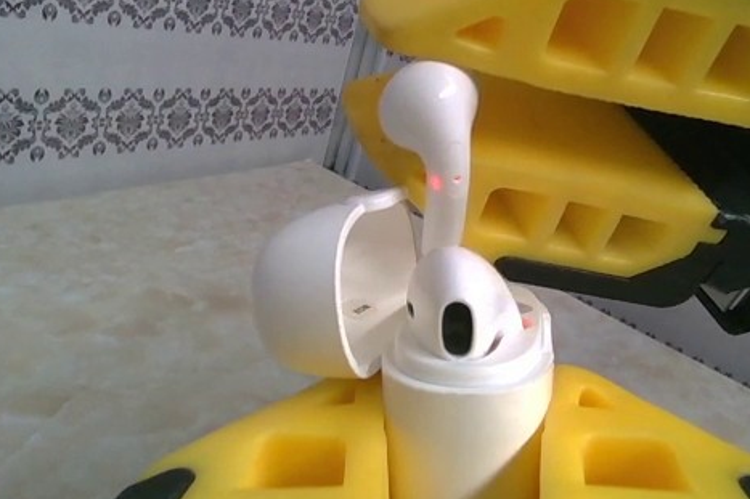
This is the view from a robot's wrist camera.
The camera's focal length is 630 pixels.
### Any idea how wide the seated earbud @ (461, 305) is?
0.012 m

